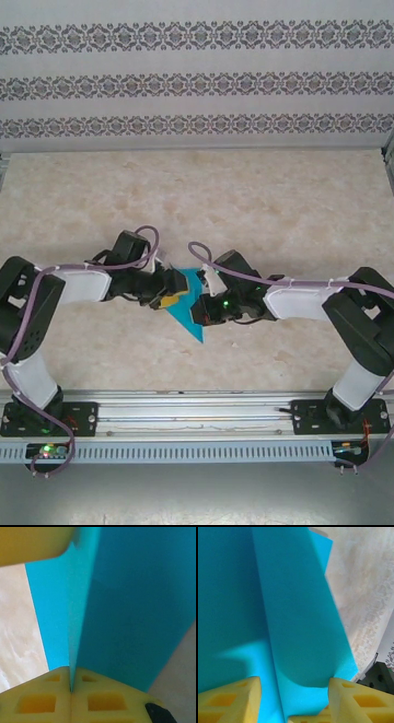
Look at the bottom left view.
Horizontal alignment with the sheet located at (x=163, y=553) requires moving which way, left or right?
right
